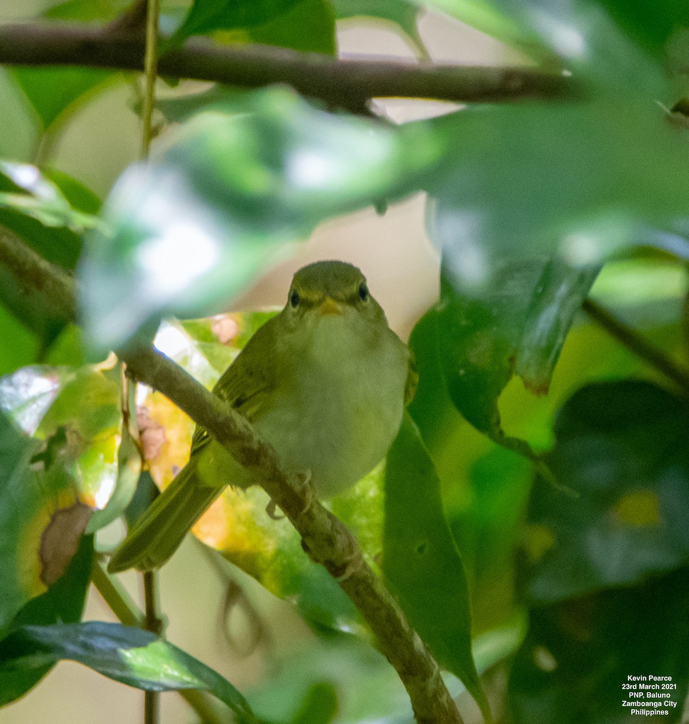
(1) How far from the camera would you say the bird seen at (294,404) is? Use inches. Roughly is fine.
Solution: 12 inches
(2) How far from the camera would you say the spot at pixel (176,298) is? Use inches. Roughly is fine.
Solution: 6 inches
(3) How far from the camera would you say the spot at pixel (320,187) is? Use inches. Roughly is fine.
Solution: 6 inches
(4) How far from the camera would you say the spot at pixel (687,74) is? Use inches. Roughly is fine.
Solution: 9 inches
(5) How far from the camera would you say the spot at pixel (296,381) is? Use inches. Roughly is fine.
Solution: 12 inches
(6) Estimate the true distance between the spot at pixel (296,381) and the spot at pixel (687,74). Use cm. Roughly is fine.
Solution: 12 centimeters
